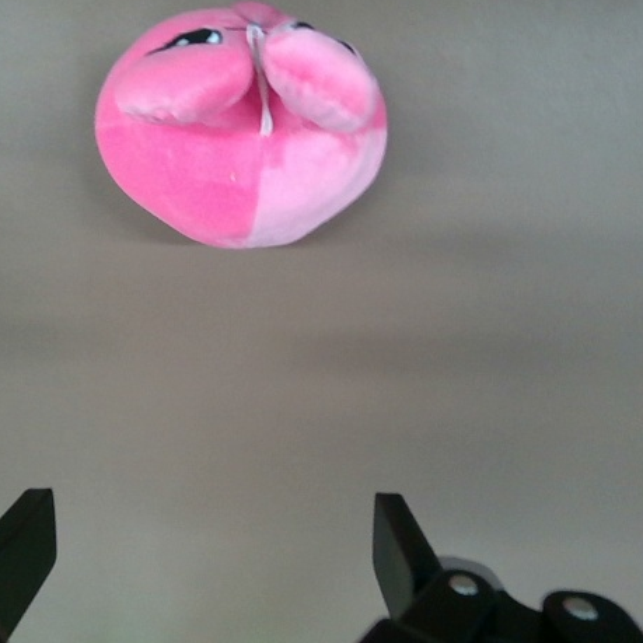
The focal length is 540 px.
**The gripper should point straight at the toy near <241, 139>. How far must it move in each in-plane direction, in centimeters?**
0.5 cm right / 13.1 cm up

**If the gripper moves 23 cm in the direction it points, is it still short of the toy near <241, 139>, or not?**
No

